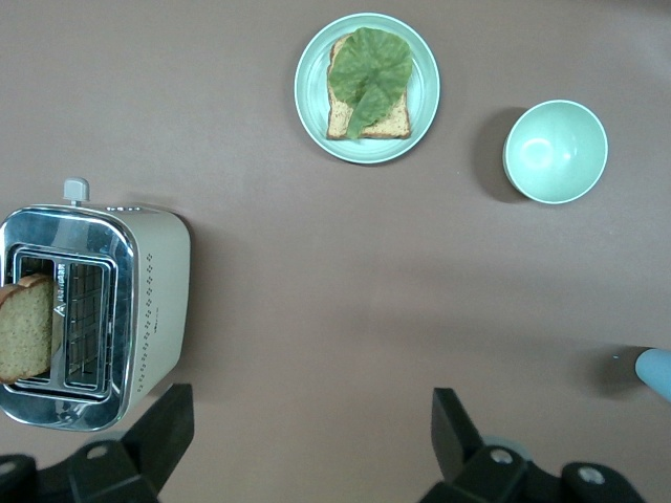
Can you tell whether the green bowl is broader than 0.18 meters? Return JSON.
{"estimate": false}

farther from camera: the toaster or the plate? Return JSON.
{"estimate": "plate"}

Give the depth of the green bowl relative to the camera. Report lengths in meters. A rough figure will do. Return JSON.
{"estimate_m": 0.57}

